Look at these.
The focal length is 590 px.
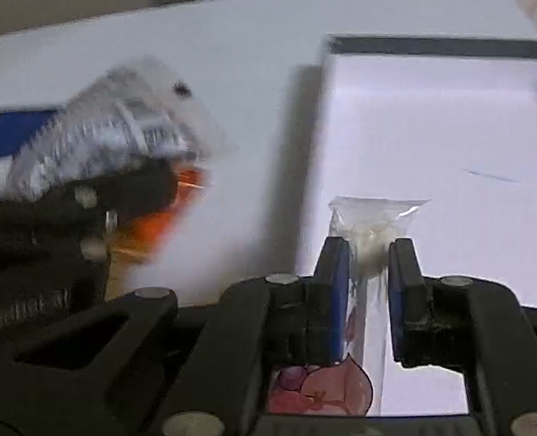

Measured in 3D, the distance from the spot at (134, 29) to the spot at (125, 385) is 479 mm.
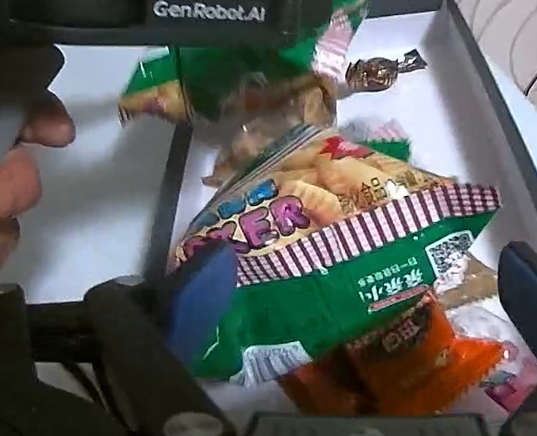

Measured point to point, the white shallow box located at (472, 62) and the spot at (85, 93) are 290 mm apart.
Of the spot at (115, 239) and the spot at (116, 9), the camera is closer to the spot at (116, 9).
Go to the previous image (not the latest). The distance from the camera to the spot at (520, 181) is 315 mm.
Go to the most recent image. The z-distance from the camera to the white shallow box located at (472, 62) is 313 mm.
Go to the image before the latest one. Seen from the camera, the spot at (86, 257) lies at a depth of 126 mm.
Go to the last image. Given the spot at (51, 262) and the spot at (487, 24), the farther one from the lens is the spot at (487, 24).
